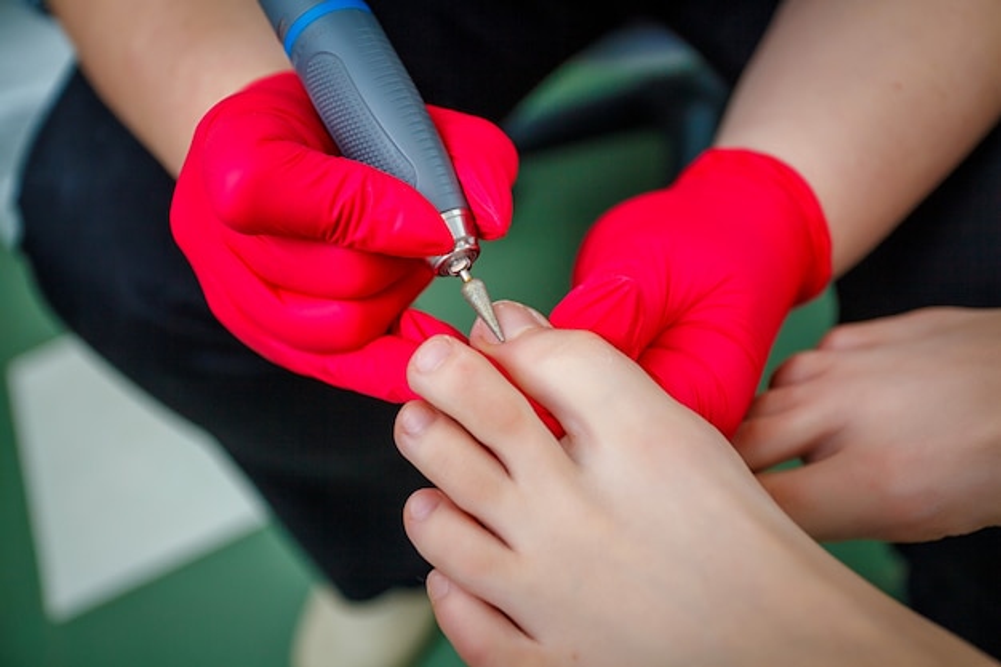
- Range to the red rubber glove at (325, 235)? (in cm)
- Its depth is about 33.8 cm.
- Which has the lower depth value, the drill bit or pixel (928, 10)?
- The drill bit is nearer.
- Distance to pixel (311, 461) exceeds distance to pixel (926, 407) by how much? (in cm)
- Close to 10.0 cm.
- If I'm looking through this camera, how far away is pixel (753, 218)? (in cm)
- Estimated at 40.5 cm.
